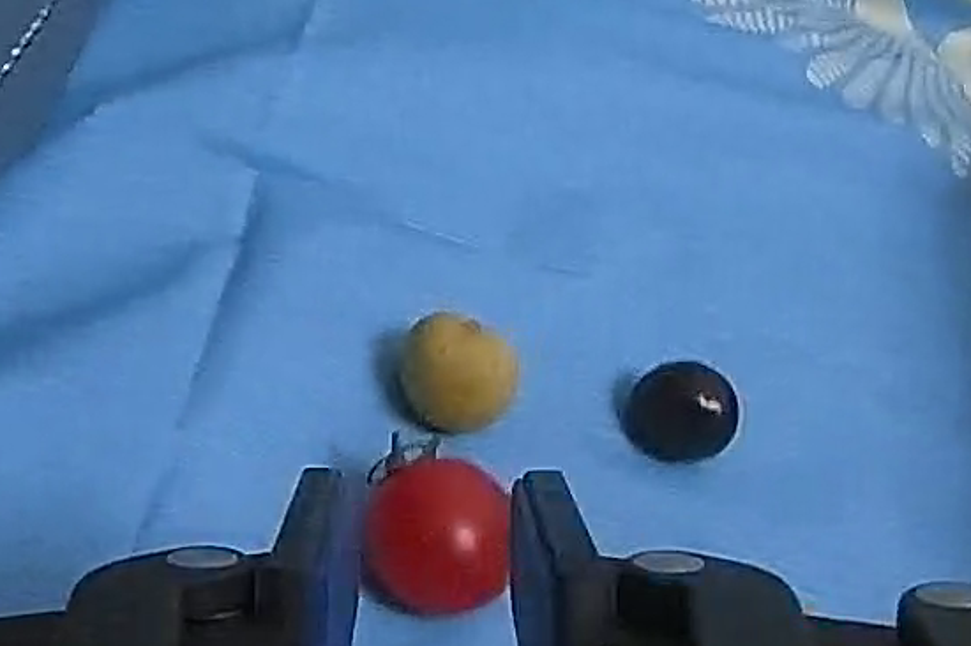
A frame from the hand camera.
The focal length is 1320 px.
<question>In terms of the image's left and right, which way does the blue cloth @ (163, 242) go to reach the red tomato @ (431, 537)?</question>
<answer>Right.</answer>
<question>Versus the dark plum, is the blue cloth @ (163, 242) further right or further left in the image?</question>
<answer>Left.</answer>
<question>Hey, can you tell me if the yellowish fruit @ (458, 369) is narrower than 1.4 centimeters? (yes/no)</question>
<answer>No.</answer>
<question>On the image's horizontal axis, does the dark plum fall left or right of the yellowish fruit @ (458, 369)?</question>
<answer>Right.</answer>
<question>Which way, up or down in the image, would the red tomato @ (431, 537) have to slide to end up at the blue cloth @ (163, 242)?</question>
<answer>Up.</answer>
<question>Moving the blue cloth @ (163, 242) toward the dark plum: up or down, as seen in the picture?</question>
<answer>Down.</answer>
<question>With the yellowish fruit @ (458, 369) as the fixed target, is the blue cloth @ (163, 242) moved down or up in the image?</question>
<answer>Down.</answer>
